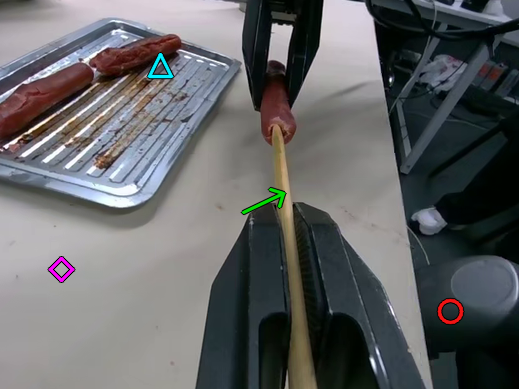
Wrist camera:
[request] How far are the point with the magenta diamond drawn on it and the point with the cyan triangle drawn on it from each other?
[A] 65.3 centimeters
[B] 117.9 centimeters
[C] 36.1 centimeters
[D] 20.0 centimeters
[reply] [D] 20.0 centimeters
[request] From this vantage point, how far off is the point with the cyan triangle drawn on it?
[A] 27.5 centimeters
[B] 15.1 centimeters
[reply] [A] 27.5 centimeters
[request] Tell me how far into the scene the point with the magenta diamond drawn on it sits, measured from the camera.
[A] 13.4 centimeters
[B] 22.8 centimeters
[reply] [A] 13.4 centimeters
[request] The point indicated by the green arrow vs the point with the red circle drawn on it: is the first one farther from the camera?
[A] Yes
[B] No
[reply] [B] No
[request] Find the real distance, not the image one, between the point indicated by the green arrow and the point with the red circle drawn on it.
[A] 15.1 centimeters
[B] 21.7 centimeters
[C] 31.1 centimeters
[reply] [C] 31.1 centimeters
